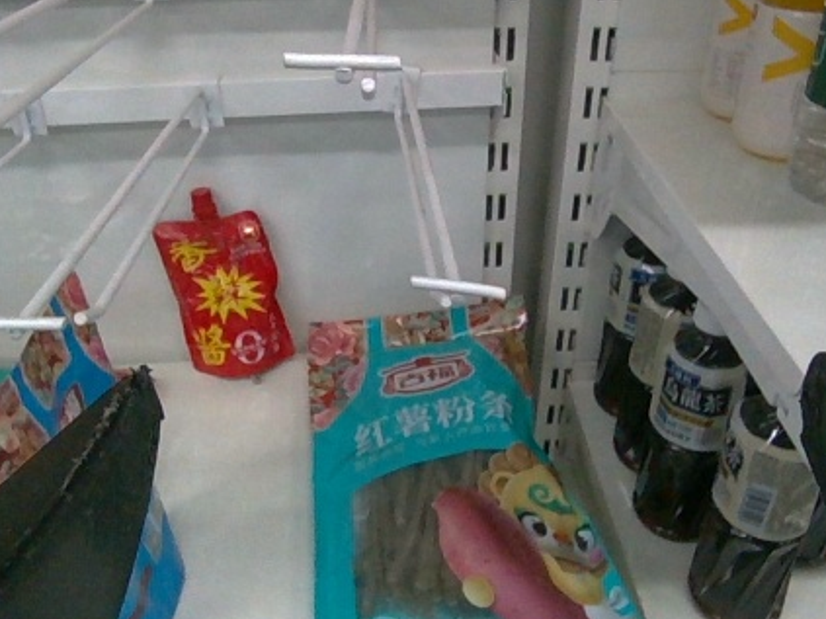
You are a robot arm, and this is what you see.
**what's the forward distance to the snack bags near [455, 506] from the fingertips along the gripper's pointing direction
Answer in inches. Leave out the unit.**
10.9

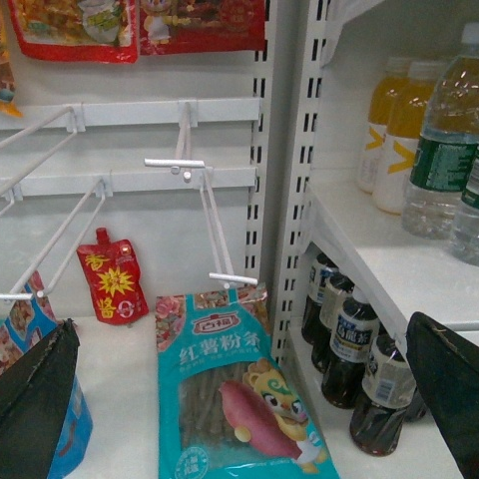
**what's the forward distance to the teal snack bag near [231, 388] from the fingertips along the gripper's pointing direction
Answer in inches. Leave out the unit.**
11.0

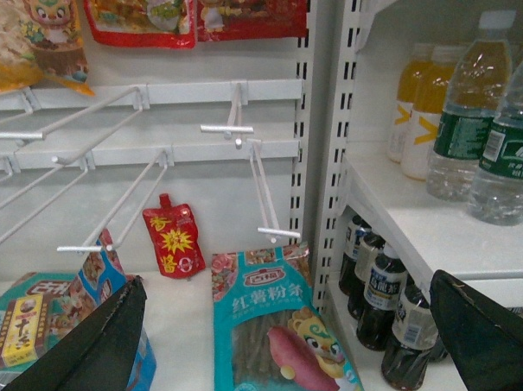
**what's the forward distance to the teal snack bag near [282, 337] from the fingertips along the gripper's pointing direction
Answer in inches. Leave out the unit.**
10.6

